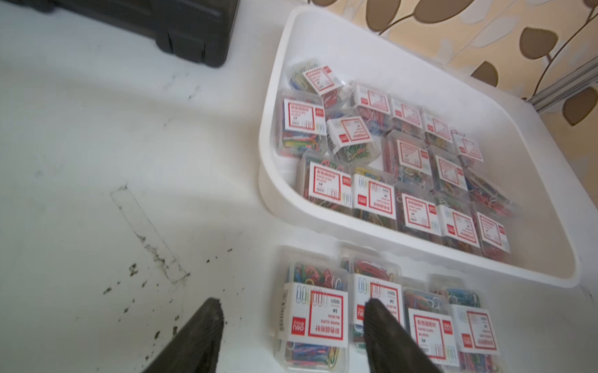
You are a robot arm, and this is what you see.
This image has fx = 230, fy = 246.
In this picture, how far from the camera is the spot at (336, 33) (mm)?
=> 281mm
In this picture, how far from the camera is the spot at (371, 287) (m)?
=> 0.194m
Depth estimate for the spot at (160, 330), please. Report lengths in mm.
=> 151mm
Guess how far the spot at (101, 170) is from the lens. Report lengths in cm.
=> 17.6cm
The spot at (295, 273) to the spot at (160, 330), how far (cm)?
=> 9.8cm
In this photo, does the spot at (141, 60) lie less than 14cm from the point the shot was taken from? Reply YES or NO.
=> NO
